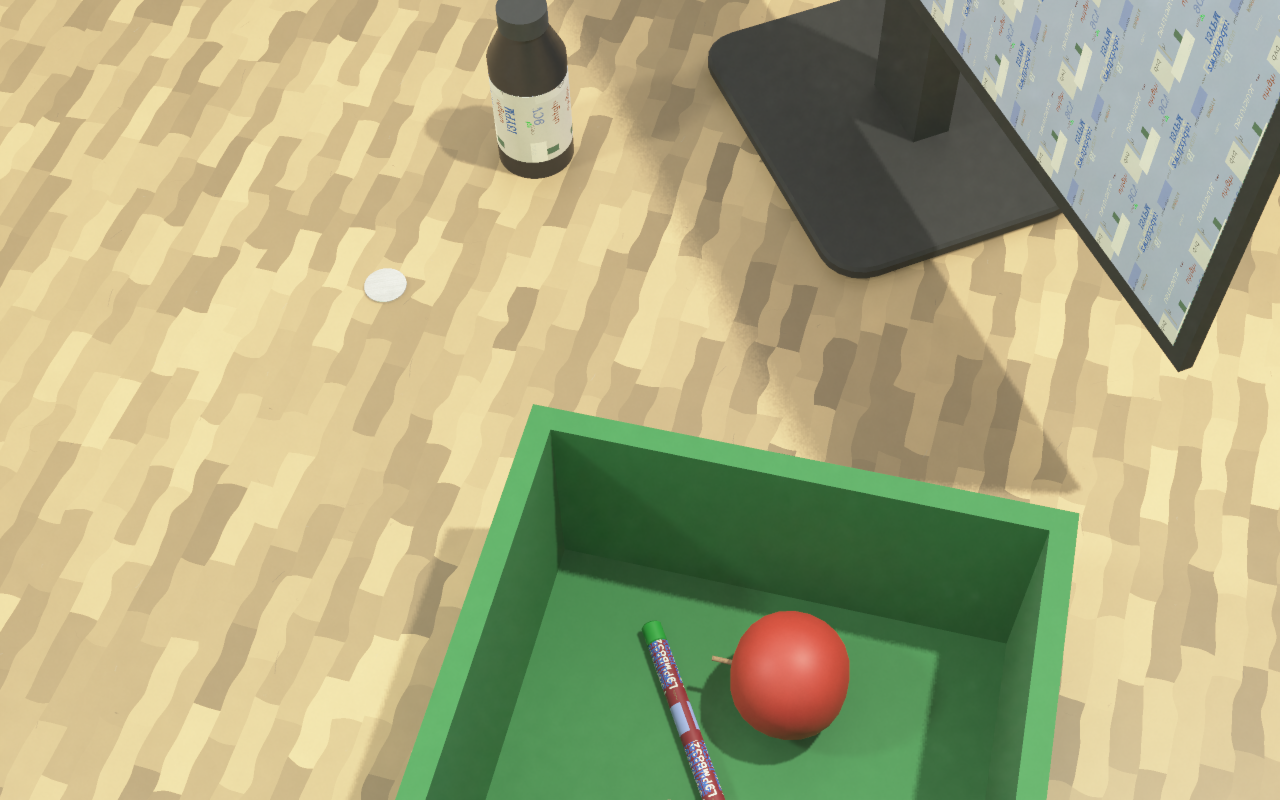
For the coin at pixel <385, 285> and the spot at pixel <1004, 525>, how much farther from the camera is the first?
I'd say 0.232 m.
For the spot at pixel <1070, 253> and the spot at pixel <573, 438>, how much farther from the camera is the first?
I'd say 0.206 m.
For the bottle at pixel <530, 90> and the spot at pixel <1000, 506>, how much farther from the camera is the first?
I'd say 0.216 m.
